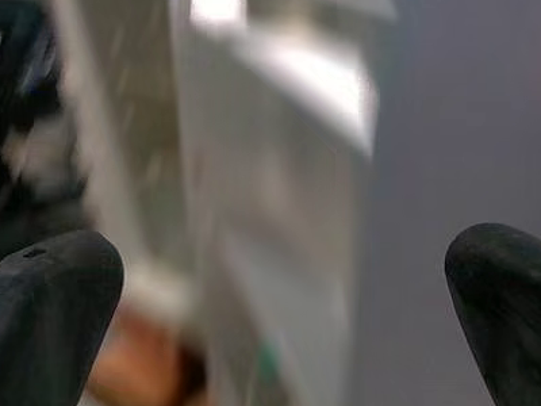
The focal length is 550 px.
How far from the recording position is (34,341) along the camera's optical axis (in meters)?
0.069

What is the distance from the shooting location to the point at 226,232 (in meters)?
0.520

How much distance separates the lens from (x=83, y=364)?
0.086m

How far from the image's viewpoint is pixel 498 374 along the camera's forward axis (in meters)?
0.087

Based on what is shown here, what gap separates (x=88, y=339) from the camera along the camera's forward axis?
8.7cm

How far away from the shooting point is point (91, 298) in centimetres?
8.9

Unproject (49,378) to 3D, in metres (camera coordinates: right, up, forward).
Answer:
(-0.030, -0.024, 0.073)

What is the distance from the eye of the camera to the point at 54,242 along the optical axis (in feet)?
0.284

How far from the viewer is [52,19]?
754mm

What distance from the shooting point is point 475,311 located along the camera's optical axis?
3.69 inches

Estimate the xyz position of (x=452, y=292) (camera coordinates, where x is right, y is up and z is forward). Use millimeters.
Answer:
(34, -17, 102)

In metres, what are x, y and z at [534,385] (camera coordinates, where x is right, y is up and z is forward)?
(0.037, -0.026, 0.077)
